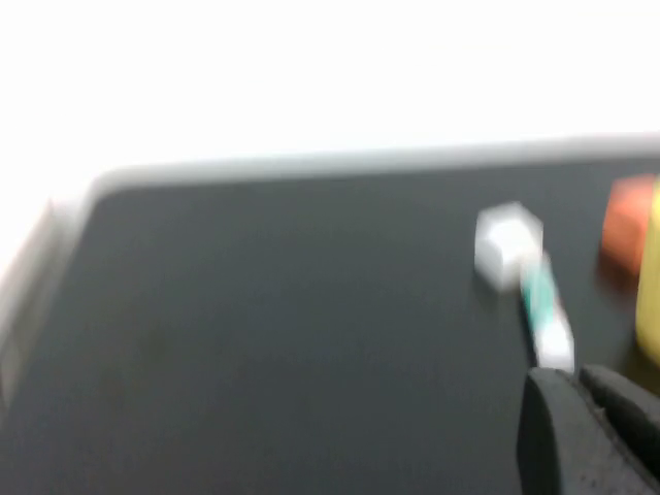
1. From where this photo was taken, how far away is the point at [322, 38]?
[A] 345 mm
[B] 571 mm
B
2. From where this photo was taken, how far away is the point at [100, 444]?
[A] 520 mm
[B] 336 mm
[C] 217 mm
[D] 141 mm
B
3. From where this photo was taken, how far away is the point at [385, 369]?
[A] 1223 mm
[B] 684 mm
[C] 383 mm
C
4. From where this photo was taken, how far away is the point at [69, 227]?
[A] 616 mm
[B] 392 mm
A
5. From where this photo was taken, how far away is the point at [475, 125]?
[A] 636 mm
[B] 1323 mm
A
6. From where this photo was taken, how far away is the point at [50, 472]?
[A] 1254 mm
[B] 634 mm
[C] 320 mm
C
